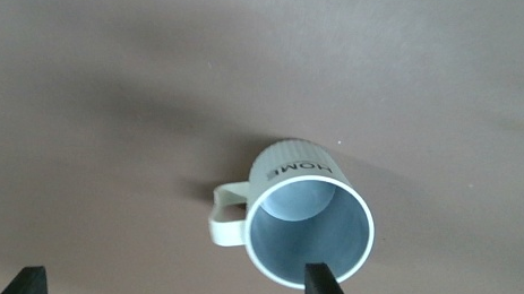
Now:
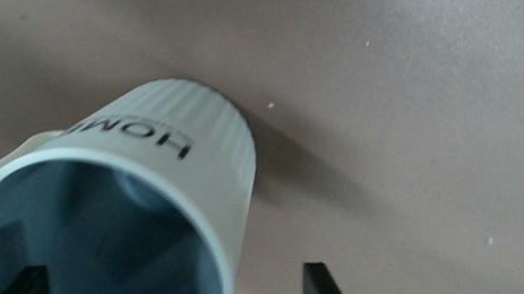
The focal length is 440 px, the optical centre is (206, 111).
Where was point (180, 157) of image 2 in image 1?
[331, 172]
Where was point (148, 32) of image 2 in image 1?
[269, 119]
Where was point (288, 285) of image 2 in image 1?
[373, 241]
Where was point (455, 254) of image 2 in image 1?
[458, 196]
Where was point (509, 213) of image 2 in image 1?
[477, 166]
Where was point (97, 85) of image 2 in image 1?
[243, 154]
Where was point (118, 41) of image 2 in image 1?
[252, 127]
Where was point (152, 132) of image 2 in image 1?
[313, 165]
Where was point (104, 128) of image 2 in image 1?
[293, 168]
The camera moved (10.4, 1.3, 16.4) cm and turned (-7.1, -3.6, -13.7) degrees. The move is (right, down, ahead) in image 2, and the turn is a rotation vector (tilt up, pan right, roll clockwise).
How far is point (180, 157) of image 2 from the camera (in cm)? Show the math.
In image 1: (331, 172)
Lens distortion: small
Without the rotation = (331, 172) rotated by (7.1, 3.6, 13.7) degrees = (348, 149)
Parallax in x = 348 − 180 = 168 px
Pixels from centre = 348 − 206 = 142 px
Depth = (focal length × move right − pixels from centre × move ahead) ÷ parallax = (440 × 10.4 − 142 × 16.4) ÷ 168 = (4576 − 2328.8) ÷ 168 = 2247.2 ÷ 168 = 13.4 cm
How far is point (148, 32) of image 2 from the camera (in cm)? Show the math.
In image 1: (269, 119)
Lens distortion: small
Without the rotation = (269, 119) rotated by (7.1, 3.6, 13.7) degrees = (300, 83)
Parallax in x = 300 − 148 = 152 px
Pixels from centre = 300 − 206 = 94 px
Depth = (focal length × move right − pixels from centre × move ahead) ÷ parallax = (440 × 10.4 − 94 × 16.4) ÷ 152 = (4576 − 1541.6) ÷ 152 = 3034.4 ÷ 152 = 20.0 cm
